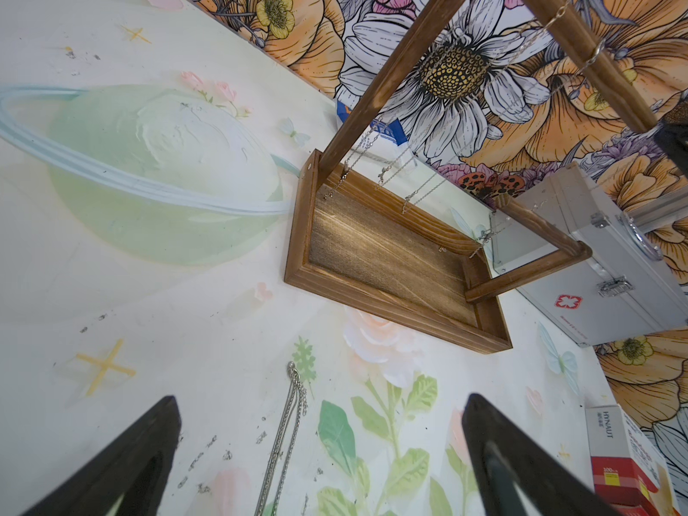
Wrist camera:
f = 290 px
the brown wooden jewelry display stand at (378,259) L-R distance from jaws = Right by 2.6 inches
jaw tips to the brown wooden jewelry display stand at (378,259) forward along the approach axis = 9.9 inches
